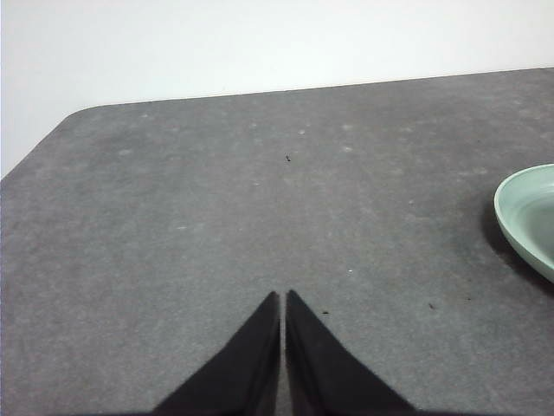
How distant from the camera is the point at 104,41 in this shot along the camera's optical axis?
0.623 meters

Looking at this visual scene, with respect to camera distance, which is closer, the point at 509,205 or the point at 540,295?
the point at 540,295

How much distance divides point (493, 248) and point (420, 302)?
0.303 feet

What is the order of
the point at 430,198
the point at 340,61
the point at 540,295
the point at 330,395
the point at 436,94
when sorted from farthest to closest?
the point at 340,61 → the point at 436,94 → the point at 430,198 → the point at 540,295 → the point at 330,395

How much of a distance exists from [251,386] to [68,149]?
0.546 m

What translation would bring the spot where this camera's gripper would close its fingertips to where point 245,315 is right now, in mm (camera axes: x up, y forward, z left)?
(-44, 148, 27)

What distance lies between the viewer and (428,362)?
9.20 inches

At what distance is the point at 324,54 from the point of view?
0.676m

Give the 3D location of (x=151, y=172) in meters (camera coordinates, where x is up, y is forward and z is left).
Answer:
(0.042, 0.459, 0.154)

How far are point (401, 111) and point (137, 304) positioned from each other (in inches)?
18.33

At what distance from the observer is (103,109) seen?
662 mm

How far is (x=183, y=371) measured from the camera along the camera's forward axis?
0.237m

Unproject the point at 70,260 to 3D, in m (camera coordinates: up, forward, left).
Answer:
(-0.043, 0.330, 0.178)

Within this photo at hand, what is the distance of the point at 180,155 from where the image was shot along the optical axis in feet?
1.624

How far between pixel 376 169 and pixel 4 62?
60.1 cm

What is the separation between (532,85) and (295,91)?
1.293ft

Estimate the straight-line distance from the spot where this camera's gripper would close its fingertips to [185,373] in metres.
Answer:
0.145

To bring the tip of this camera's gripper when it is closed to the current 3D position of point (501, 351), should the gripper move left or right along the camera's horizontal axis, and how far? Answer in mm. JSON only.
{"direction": "right", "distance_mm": 130}

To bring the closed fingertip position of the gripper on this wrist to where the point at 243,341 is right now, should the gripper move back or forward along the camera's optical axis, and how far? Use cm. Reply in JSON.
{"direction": "back", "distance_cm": 3.3}

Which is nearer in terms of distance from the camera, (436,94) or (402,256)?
(402,256)

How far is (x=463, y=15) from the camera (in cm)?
66.9

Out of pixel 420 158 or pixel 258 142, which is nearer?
pixel 420 158

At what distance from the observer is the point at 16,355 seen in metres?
0.252

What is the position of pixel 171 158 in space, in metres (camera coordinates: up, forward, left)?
(0.063, 0.489, 0.139)

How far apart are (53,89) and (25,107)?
5.8 centimetres

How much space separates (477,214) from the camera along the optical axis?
0.358 m

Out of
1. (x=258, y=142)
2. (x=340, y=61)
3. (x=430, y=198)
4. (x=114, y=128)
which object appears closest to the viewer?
(x=430, y=198)
